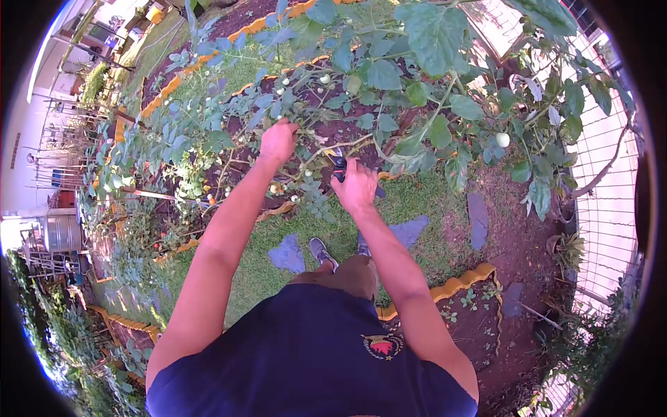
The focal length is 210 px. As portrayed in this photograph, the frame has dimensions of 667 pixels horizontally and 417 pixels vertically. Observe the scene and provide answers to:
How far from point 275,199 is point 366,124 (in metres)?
1.032

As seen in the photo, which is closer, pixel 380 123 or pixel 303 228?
pixel 380 123

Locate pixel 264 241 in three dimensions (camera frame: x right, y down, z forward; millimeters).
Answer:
(-455, 271, 1510)

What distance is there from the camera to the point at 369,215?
0.470 m

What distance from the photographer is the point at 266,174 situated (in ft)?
1.398

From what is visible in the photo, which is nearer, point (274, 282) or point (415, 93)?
point (415, 93)

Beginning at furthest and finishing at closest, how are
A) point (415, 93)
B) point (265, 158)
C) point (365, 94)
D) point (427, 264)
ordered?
point (427, 264) → point (265, 158) → point (365, 94) → point (415, 93)

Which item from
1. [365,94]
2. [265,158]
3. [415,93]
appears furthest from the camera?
[265,158]

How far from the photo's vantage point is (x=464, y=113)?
176mm

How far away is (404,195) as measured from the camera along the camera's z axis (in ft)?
4.502

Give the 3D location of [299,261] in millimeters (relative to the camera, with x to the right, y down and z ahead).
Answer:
(-187, 406, 1469)

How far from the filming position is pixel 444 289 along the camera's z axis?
1217 millimetres

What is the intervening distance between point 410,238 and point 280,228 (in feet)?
3.014

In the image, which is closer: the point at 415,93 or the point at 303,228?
the point at 415,93

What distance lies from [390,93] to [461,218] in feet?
4.447

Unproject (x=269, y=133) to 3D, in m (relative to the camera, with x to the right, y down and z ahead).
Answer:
(-0.132, -0.164, 0.465)

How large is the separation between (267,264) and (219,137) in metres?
1.170

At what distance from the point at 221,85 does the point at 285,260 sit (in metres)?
1.630

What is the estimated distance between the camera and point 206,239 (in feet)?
1.038

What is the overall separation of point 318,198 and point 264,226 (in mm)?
962

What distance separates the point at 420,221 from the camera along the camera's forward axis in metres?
1.367

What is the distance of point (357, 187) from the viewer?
0.486 metres

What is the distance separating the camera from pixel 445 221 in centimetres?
133.9
